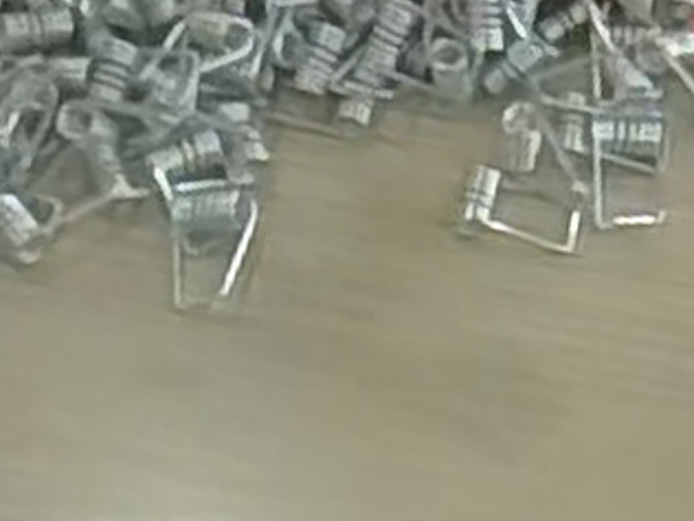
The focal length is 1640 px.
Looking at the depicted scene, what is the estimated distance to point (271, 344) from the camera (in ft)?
0.975

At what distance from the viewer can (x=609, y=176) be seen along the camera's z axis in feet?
1.014

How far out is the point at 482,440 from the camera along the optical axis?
0.283m

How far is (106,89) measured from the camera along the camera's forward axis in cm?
31.6

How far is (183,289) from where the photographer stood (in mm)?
305

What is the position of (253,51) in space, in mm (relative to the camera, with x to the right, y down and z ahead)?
(-18, -40, 318)

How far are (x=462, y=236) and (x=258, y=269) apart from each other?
1.50 inches

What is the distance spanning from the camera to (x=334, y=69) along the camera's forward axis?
1.046 ft

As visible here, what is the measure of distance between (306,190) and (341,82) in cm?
2.3

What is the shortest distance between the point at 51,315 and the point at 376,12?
3.28 inches

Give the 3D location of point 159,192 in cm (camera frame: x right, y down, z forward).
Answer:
(-3.5, -1.3, 31.0)

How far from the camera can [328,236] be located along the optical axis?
0.309 metres

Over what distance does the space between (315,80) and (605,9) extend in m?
0.060

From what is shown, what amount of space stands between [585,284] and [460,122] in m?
0.043

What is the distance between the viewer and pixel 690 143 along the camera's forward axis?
313 millimetres

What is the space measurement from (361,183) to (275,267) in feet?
0.079

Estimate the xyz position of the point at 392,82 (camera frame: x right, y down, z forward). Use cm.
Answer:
(0.9, -3.5, 31.9)

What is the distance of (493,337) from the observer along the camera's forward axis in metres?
0.295
